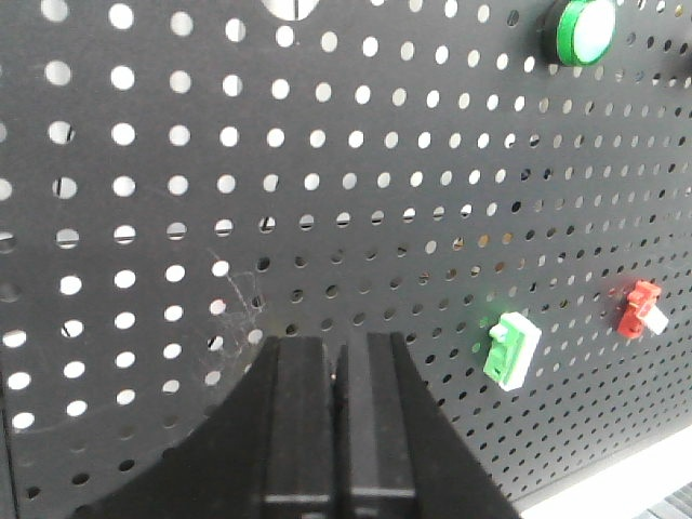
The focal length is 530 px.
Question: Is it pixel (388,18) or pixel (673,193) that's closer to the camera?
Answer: pixel (388,18)

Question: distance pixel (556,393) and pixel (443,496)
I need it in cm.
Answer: 32.0

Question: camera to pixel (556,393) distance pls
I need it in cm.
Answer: 35.0

